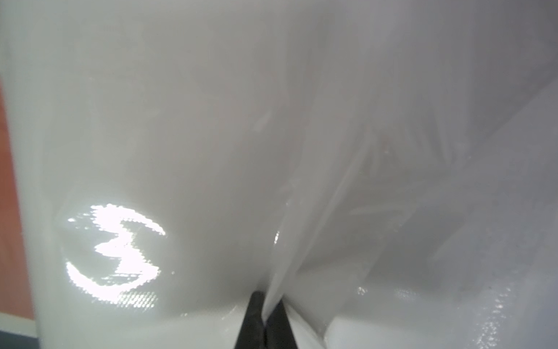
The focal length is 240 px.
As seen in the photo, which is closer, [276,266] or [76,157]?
[76,157]

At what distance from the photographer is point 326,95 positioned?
0.079 metres

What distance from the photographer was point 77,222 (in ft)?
0.270

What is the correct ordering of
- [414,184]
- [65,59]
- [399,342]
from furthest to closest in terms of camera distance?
[399,342] > [414,184] > [65,59]

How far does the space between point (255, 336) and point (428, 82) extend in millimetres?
90

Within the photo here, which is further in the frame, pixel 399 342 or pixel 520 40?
pixel 399 342

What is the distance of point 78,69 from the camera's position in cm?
6.9

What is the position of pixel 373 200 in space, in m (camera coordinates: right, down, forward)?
(0.034, 0.008, 0.092)

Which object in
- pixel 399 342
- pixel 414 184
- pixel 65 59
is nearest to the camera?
pixel 65 59

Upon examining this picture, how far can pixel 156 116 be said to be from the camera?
7.3 cm

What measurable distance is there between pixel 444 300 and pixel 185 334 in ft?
0.364

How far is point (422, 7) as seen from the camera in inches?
2.97

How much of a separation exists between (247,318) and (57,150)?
83mm

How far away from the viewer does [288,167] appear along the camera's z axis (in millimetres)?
86

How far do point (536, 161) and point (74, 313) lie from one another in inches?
7.17

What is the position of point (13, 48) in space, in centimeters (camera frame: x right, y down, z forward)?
(-8.4, -3.7, 6.8)

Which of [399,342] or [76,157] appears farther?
[399,342]

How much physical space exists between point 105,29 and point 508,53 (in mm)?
121

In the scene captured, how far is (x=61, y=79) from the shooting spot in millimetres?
70

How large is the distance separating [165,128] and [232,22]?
3.6cm

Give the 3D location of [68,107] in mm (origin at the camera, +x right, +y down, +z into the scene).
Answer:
(-68, -20, 72)

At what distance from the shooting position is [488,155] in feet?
0.289

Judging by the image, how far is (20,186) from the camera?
8.2cm
